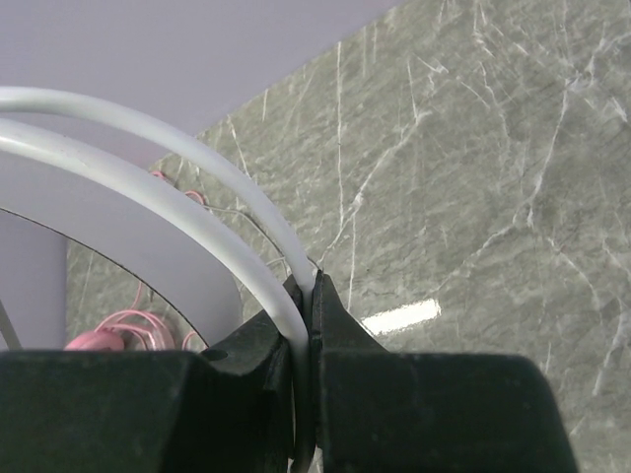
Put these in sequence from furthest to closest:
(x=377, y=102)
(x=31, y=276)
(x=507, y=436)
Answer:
(x=31, y=276), (x=377, y=102), (x=507, y=436)

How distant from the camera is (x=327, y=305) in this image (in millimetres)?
108

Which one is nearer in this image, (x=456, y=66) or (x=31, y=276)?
(x=456, y=66)

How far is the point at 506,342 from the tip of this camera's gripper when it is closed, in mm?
351

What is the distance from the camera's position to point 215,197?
692 millimetres

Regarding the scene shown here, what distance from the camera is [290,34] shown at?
600 mm

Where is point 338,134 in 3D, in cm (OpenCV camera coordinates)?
(2.4, -15.1, 58.7)

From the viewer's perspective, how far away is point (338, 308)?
0.349 ft

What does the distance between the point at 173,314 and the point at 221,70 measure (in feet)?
1.399

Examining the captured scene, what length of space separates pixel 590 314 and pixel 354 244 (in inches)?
10.94

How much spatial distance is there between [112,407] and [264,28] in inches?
25.22

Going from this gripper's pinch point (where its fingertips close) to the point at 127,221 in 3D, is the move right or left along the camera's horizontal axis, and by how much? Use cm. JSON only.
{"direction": "left", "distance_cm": 4.6}

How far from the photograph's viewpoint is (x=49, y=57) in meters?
0.544

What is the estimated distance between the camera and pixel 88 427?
30 millimetres

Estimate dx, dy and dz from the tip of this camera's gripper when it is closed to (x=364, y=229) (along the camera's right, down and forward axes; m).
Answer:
(0.062, -0.026, 0.383)

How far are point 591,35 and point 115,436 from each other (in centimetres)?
57.4

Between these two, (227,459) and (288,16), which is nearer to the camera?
(227,459)

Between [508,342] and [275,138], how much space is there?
0.458m

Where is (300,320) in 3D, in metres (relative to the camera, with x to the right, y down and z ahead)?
(-0.006, 0.022, 0.098)

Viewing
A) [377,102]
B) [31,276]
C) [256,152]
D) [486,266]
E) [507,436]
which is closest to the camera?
[507,436]

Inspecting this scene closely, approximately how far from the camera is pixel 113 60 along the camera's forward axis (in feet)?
1.877

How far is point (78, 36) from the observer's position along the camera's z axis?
526 mm

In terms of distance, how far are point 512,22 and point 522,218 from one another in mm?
257

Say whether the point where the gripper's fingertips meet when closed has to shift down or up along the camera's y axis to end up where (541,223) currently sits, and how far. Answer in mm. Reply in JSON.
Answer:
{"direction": "up", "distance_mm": 31}

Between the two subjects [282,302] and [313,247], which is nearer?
[282,302]

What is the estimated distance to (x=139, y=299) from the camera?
741 millimetres

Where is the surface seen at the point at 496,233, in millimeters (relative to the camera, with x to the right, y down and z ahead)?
(201, -2, 446)
